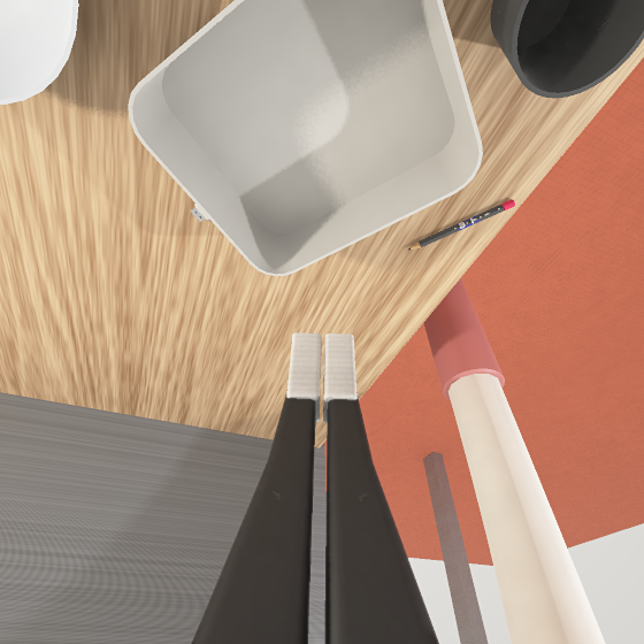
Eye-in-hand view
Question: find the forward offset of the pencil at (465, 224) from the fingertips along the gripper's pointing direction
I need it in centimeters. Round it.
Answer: Around 27 centimeters

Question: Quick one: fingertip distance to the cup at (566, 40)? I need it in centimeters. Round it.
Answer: Around 30 centimeters

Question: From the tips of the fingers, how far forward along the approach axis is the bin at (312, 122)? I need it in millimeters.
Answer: Around 268 millimeters

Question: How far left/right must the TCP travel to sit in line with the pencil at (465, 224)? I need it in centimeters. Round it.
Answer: 14 centimeters to the right

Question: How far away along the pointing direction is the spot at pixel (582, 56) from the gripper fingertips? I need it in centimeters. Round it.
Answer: Around 23 centimeters

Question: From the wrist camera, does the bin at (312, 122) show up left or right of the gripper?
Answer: Left

